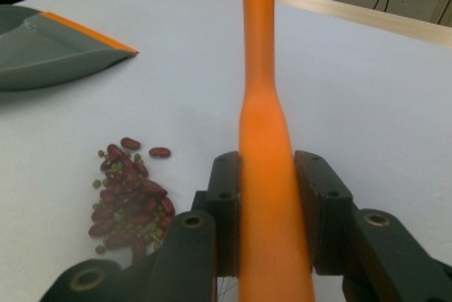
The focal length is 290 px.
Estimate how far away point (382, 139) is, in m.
0.209
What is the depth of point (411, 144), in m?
0.205
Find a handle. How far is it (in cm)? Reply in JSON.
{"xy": [261, 132], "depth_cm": 9.4}
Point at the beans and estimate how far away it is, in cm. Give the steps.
Position in the image: (128, 198)
Edge pixels: (99, 195), (172, 202)
Size in pixels = sqrt((172 - 99)**2 + (202 - 195)**2) = 73 px
Real size ~ 4.8 cm
Depth = focal length * real size / size in pixels = 290 * 4.8 / 73 = 19.1 cm
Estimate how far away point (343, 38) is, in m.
0.307
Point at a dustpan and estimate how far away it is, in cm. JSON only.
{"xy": [20, 54], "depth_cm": 30.1}
